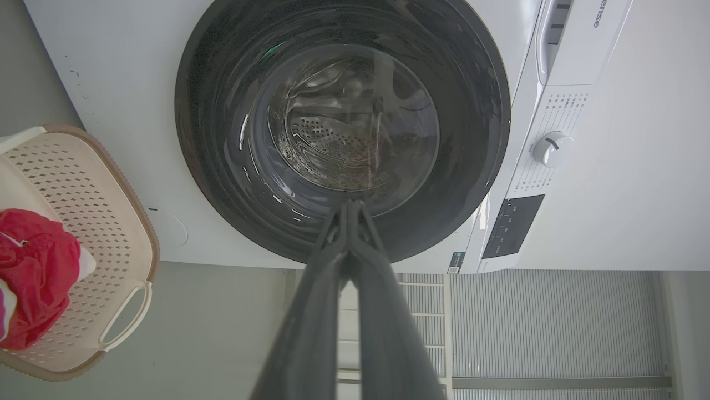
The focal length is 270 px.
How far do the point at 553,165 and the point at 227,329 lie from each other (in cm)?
113.2

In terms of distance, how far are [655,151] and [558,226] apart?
0.703 feet

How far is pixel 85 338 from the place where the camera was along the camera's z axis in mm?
383

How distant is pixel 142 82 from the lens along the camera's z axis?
410 mm

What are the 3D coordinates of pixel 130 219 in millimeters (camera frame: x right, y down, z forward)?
(-378, 43, 449)

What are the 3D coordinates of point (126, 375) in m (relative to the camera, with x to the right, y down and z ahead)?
(-0.509, 0.407, 0.574)

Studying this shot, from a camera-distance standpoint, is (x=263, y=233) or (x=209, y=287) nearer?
(x=263, y=233)

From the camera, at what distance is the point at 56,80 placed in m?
0.42

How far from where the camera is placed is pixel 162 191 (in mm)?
519

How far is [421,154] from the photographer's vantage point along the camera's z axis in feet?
1.54

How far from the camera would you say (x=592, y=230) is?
579 mm

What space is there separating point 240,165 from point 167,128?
0.449ft

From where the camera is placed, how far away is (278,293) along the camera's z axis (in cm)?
152.0

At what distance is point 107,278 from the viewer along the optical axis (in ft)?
1.50

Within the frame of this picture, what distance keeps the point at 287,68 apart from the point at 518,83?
1.114ft

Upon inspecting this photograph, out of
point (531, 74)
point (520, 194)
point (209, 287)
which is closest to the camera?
point (531, 74)

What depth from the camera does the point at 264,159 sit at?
49.0 cm

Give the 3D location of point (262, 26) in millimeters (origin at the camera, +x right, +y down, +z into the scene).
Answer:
(-116, -211, 338)

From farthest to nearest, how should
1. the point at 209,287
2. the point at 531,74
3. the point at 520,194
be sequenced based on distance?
1. the point at 209,287
2. the point at 520,194
3. the point at 531,74

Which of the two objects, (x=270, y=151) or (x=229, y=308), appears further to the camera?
(x=229, y=308)

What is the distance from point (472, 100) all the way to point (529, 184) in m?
0.22

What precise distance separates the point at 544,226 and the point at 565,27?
0.39 metres

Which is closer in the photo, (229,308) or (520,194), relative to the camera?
(520,194)
